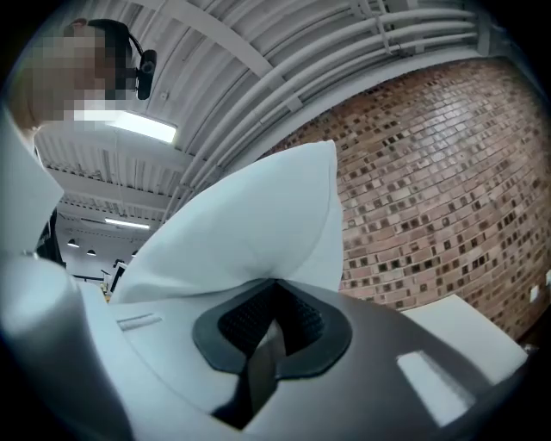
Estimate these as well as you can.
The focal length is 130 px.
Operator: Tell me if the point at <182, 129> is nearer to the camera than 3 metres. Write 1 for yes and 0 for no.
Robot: 1
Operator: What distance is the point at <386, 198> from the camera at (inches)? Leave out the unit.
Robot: 24.8
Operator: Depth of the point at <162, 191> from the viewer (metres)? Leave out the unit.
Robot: 2.361
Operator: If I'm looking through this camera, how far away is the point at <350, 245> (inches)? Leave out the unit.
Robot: 28.6
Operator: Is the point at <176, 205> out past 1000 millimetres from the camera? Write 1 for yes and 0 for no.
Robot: 1
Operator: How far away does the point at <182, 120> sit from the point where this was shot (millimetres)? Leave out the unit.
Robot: 1198
